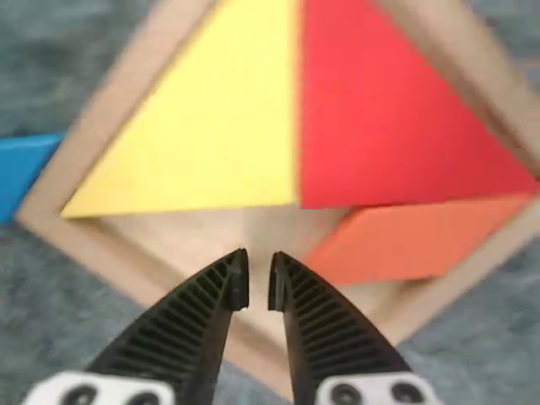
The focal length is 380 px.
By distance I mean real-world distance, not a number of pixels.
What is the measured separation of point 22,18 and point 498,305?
0.174 metres

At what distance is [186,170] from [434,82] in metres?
0.070

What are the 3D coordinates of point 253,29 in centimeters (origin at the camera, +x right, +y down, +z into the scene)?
(-0.6, -4.3, 9.5)

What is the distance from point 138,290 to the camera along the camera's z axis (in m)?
0.123

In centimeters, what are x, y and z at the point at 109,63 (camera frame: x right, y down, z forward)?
(-4.8, -3.9, 10.7)

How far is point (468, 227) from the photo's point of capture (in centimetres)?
11.3

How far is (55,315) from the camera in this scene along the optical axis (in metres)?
0.138

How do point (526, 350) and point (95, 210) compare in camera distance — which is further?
point (526, 350)

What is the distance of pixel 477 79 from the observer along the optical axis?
0.330 feet

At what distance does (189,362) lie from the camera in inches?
3.23

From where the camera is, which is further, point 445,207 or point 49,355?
point 49,355

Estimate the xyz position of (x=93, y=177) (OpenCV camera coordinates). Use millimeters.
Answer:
(-53, -7, 109)

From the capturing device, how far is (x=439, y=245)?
0.377 ft

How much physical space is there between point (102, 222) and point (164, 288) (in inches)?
1.14

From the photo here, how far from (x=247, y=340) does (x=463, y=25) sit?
4.56 inches

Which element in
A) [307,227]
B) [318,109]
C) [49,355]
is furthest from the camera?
[49,355]

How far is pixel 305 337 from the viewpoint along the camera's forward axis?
89 millimetres

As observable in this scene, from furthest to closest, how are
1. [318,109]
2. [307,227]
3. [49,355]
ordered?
[49,355], [307,227], [318,109]

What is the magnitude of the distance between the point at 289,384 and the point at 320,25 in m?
0.119

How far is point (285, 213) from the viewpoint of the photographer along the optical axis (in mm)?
121

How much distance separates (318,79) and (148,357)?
0.077 metres

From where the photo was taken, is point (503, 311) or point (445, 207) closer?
point (445, 207)

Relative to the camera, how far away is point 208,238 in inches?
4.91
